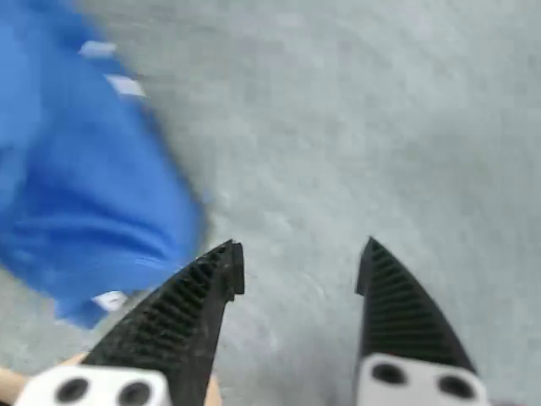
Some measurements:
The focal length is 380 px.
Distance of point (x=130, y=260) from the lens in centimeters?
25.1
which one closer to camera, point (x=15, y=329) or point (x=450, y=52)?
point (x=450, y=52)
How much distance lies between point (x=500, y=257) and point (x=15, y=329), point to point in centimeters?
33.1
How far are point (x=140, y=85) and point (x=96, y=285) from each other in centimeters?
13.2
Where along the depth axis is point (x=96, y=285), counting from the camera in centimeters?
25.5
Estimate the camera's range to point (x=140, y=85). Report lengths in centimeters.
22.6
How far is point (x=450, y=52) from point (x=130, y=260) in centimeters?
23.4
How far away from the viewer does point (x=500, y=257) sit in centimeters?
25.9
